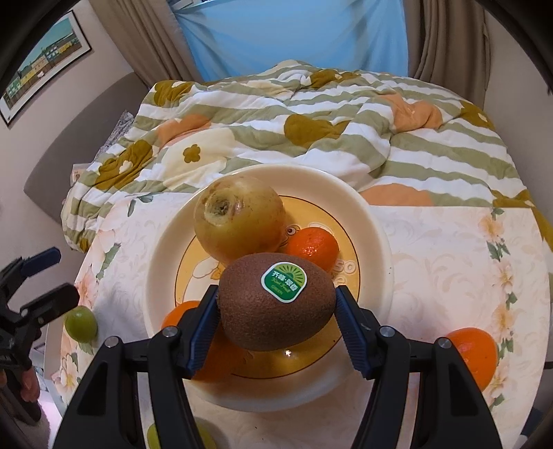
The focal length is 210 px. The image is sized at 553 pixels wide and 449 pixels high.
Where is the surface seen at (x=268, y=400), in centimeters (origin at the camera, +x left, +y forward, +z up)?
(0.5, 10.0, -10.0)

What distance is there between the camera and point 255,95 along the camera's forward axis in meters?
0.660

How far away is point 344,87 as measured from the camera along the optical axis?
641 millimetres

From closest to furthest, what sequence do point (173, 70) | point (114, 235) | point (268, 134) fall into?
point (114, 235), point (268, 134), point (173, 70)

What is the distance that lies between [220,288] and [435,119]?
75.1 cm

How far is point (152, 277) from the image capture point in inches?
6.57

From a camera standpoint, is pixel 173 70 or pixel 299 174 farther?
pixel 173 70

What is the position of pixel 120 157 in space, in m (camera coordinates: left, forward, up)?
(0.722, 0.733, 0.363)

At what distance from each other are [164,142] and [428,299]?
922 millimetres

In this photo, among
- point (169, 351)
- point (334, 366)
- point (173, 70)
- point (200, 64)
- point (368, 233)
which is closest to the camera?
point (169, 351)

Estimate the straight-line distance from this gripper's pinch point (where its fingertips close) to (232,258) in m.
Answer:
0.044

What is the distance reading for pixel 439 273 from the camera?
5.41 inches

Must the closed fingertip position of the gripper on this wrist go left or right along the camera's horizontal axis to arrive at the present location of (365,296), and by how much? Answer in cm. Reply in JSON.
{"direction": "right", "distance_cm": 5.9}

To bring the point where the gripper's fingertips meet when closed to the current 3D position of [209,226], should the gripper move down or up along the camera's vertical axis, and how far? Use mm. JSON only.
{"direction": "up", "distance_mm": 43}

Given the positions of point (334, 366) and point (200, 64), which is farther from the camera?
point (200, 64)

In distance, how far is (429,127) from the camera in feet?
1.540

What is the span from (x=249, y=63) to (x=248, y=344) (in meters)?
1.471

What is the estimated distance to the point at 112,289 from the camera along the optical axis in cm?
21.4

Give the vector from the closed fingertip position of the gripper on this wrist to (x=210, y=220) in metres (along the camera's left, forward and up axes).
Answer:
(0.047, 0.011, 0.047)

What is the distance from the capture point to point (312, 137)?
0.497 m

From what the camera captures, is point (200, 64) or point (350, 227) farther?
point (200, 64)

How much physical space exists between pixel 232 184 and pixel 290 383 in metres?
0.142

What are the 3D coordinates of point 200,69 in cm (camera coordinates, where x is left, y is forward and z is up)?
(51.7, 103.6, 112.2)

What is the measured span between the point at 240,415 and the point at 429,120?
797mm

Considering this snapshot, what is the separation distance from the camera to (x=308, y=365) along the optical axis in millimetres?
125

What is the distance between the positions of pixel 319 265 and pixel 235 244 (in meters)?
0.058

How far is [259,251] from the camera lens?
149 mm
